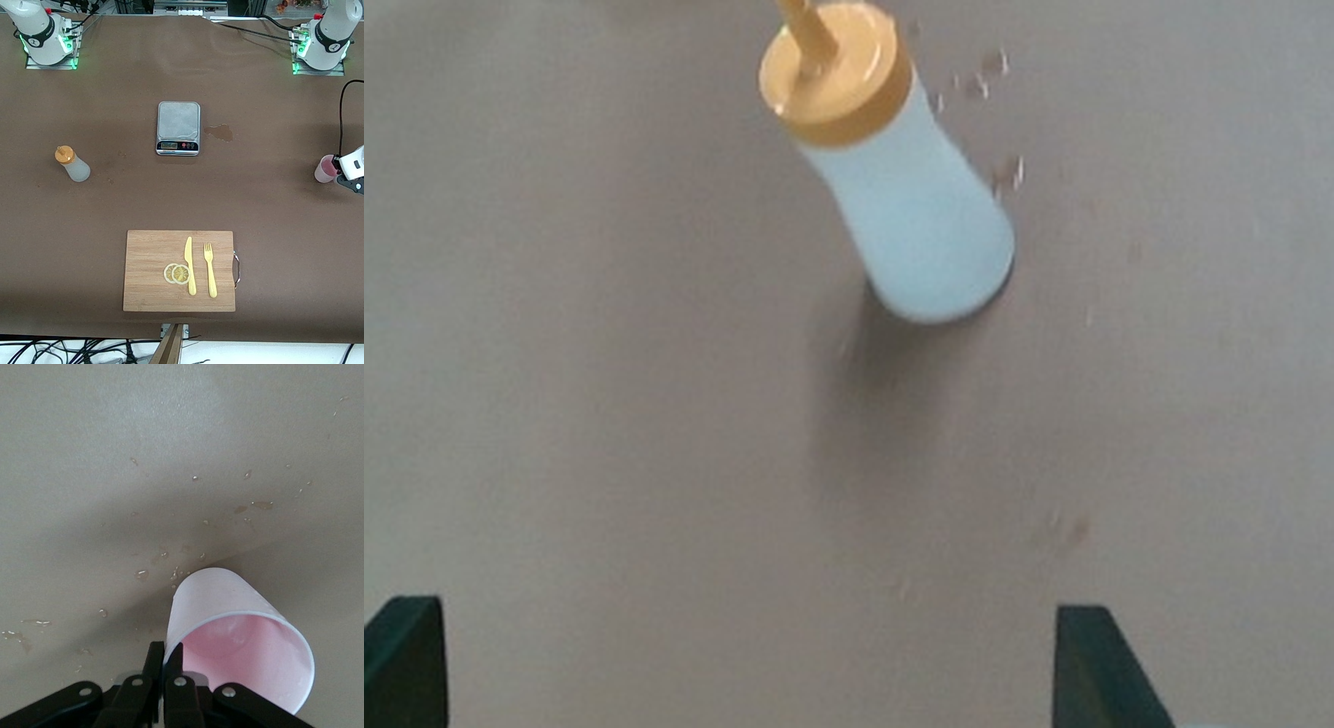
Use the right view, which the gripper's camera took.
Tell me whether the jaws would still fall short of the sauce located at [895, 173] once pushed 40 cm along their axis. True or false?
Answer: false
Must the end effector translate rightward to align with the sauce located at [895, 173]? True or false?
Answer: true
